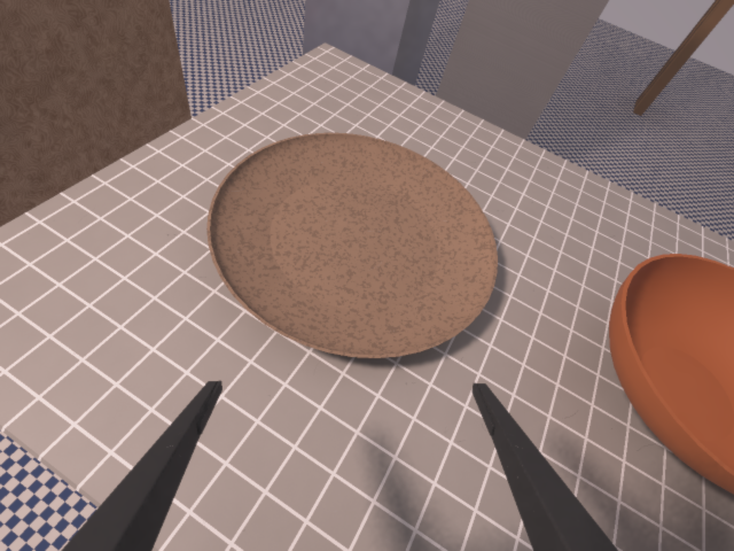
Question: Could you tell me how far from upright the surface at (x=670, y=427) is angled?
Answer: 14°

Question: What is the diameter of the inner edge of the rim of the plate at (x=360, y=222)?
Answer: 23.4 cm

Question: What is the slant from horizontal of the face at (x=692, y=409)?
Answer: 0°

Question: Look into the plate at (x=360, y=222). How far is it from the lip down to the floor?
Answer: 1.8 cm

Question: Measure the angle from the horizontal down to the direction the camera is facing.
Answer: 53°

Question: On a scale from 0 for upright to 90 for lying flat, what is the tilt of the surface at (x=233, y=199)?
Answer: 66°

